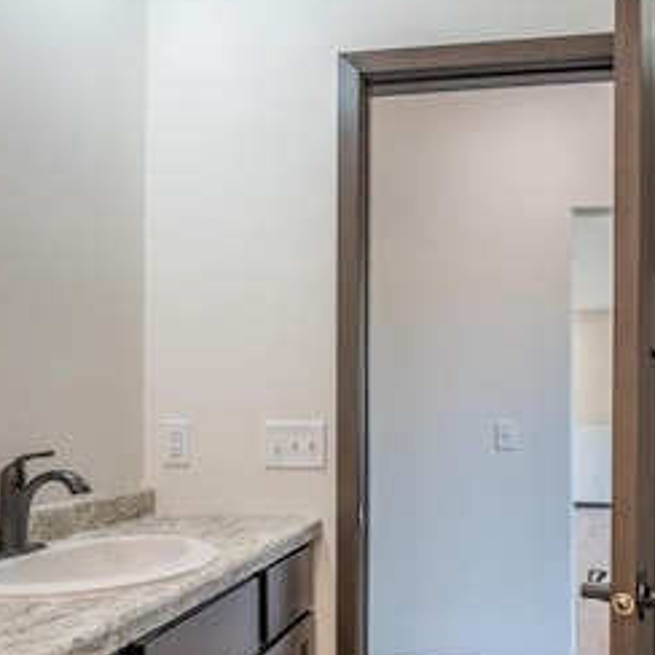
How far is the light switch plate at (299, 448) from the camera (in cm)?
191.8
